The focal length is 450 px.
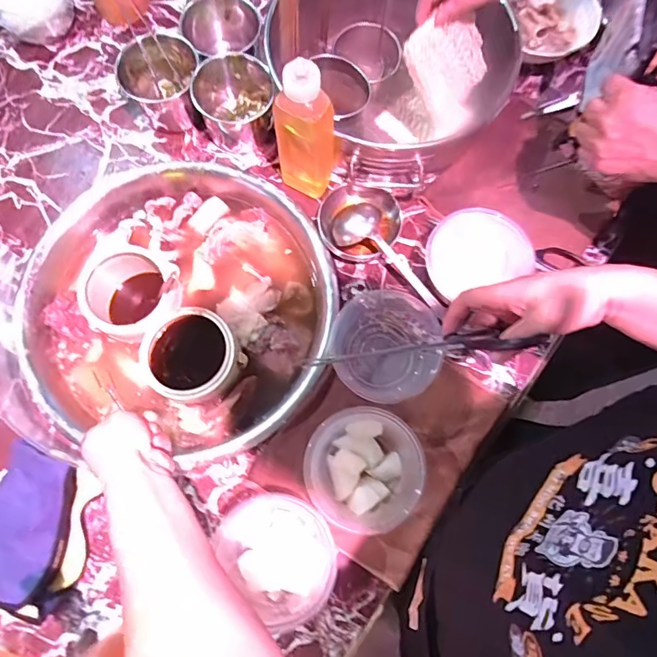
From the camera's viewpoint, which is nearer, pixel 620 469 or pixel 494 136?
pixel 620 469

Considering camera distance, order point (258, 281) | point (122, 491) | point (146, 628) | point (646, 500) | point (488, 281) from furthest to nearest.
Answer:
point (258, 281) → point (488, 281) → point (122, 491) → point (146, 628) → point (646, 500)

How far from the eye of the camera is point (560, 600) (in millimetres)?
251

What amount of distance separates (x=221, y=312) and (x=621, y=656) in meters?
0.570

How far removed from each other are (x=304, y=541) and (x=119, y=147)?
641 mm

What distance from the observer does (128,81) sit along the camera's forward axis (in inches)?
26.30

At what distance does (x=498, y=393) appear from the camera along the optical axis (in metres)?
0.615

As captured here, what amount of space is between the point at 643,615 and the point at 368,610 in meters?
0.395

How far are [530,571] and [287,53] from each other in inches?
23.01

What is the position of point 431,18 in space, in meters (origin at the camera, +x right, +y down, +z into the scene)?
(0.142, -0.425, 0.623)

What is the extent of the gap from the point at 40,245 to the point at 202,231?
229mm

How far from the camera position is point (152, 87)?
2.272 ft

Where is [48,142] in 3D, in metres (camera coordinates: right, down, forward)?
(-0.442, -0.294, 0.716)

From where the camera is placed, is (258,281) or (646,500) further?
(258,281)

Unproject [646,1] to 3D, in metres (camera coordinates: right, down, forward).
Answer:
(0.354, -0.363, 0.505)

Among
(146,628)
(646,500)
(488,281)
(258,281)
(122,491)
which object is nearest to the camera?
(646,500)

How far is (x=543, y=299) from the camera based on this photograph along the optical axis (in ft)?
1.303

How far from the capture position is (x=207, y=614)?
304 mm

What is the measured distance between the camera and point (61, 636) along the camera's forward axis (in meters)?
0.538

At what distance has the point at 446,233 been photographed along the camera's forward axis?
1.924ft

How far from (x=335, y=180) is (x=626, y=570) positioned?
59.9cm

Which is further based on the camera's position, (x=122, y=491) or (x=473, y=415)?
(x=473, y=415)

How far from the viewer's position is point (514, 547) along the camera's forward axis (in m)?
0.316
